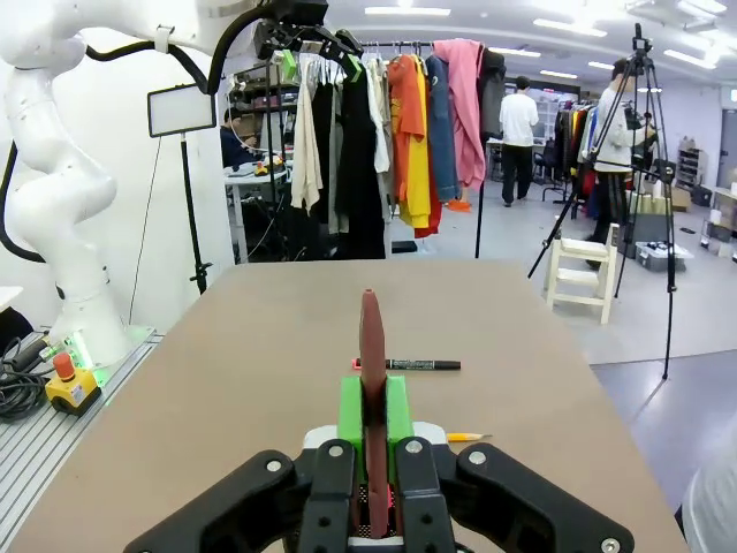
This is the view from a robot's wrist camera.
So how far away from us is the spot at pixel (393, 139) in this picture? No need to be exact. Spell it out. Answer: one hundred seventy-one centimetres
what depth is the spot at pixel (454, 388) at
No need to be exact. Spell it out. Answer: forty-seven centimetres
Checking: how far is the spot at pixel (138, 267) from my camera right now? No need to be exact. Spell it out. Answer: one hundred fifty-seven centimetres
Work out how far the spot at pixel (727, 280) is from the camera's viewpoint. No need to be exact. Spell it out. Answer: two hundred eighty-seven centimetres
Pick the farther one: the spot at pixel (537, 89) or the spot at pixel (424, 228). Answer: the spot at pixel (537, 89)
How far is the spot at pixel (671, 427) from where the picture was taken? No need to be exact. Spell it out. Answer: one hundred forty-eight centimetres
Using depth, how far is the spot at pixel (537, 89) from the spot at pixel (671, 427)? No need to be exact. Spell it out. Answer: five hundred forty-nine centimetres
